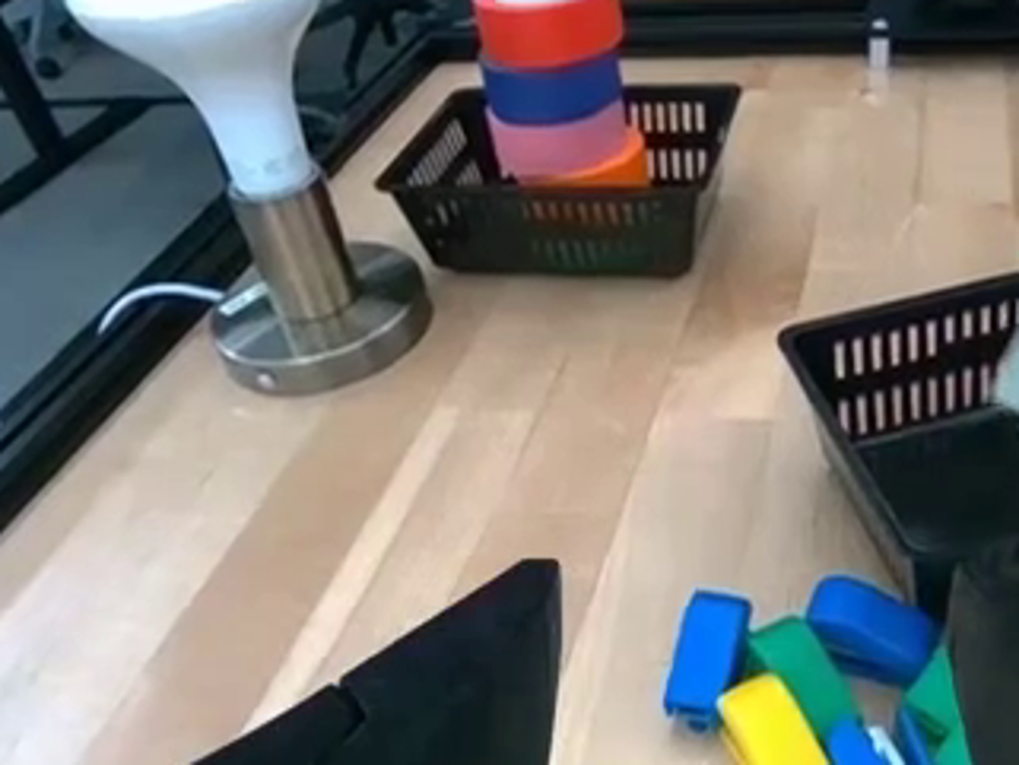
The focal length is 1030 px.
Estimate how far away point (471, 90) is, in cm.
55.2
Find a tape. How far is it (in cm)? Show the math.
Position in the image: (544, 7)
Endpoints: (477, 17), (620, 17)
Size in the image = 620 - 477 = 143 px
Physical size ≈ 6.1 cm
Depth = focal length * physical size / size in the image = 1030 * 6.1 / 143 = 43.9 cm
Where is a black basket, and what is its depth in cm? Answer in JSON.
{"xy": [496, 226], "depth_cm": 48.5}
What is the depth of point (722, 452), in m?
0.396
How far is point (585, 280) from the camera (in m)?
0.502
